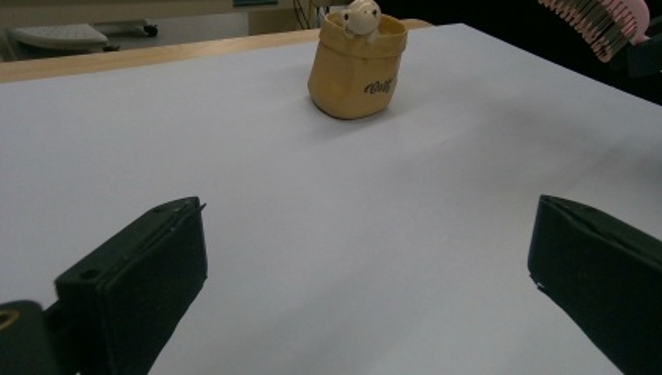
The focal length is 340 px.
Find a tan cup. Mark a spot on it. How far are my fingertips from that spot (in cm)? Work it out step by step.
Where the fingertips would meet: at (360, 210), depth ≈ 11.4 cm
Tan cup: at (352, 80), depth ≈ 29.0 cm
Ahead = object depth - fingertip depth = 29.0 - 11.4 = 17.6 cm
Right of the fingertips ≈ 0.8 cm
Down from the fingertips ≈ -9.9 cm
Distance = √(ahead² + right² + down²) = √(17.6² + 0.8² + (-9.9)²) = 20.2 cm
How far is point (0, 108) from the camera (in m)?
0.27
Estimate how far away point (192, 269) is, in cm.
8.2
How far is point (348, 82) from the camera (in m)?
0.29
